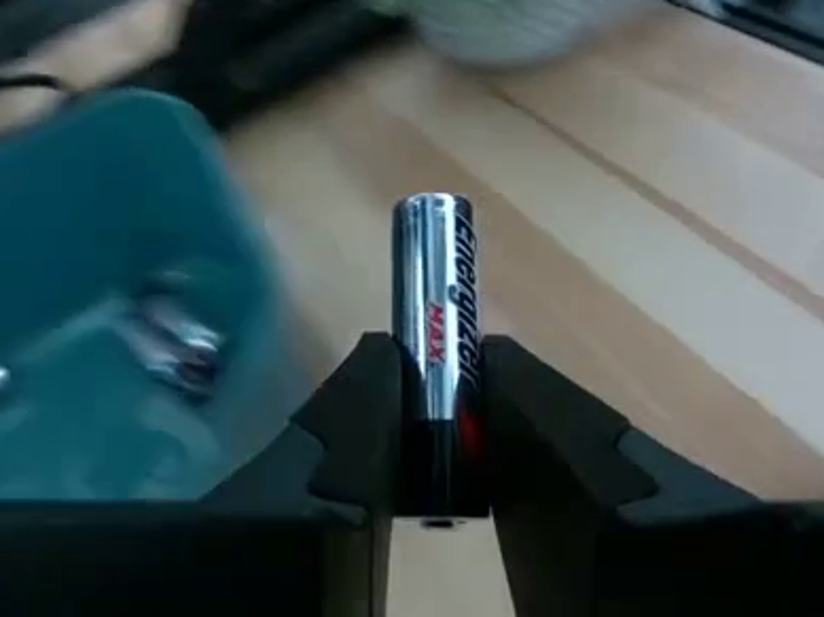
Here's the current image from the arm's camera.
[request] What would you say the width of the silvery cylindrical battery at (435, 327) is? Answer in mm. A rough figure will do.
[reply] about 11 mm
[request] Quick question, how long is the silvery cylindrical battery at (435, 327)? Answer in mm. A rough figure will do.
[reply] about 47 mm
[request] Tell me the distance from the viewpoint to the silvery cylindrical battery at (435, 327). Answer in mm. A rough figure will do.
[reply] about 97 mm
